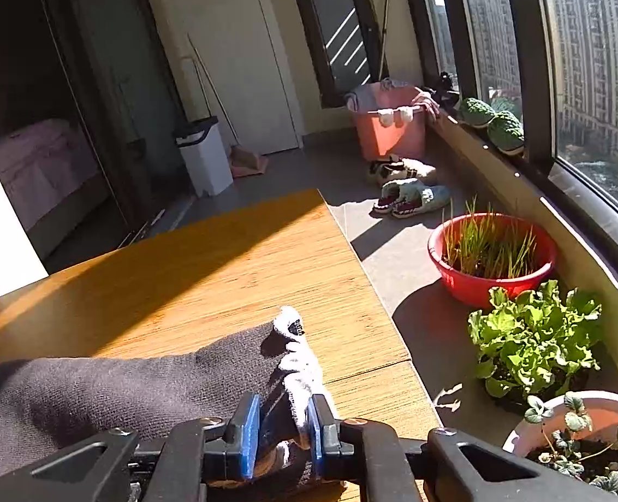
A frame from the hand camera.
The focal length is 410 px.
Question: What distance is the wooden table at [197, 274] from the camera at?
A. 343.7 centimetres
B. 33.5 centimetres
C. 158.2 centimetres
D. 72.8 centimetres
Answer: B

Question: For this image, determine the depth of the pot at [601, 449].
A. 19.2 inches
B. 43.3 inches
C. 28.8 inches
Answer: A

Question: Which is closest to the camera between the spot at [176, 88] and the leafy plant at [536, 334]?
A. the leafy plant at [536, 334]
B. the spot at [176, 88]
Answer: A

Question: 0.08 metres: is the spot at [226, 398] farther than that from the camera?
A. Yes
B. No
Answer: A

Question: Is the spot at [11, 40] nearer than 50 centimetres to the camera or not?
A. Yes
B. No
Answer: B

